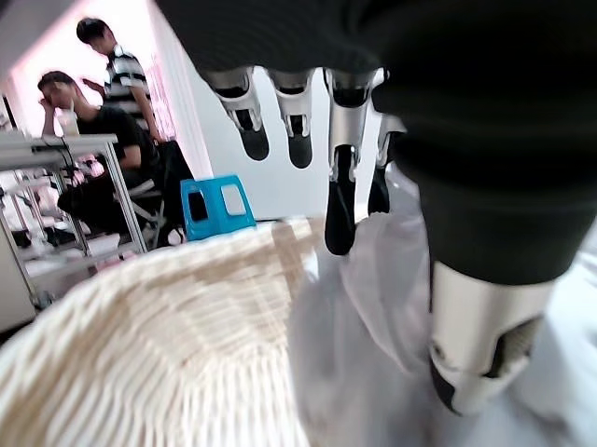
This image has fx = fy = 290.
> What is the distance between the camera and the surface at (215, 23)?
Estimated at 61 millimetres.
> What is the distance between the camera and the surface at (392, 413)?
Estimated at 92 millimetres.
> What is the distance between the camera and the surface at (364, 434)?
Estimated at 92 millimetres.
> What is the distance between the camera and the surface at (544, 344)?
Estimated at 93 millimetres.
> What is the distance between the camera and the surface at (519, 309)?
Estimated at 62 millimetres.
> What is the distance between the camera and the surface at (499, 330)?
Estimated at 65 millimetres.
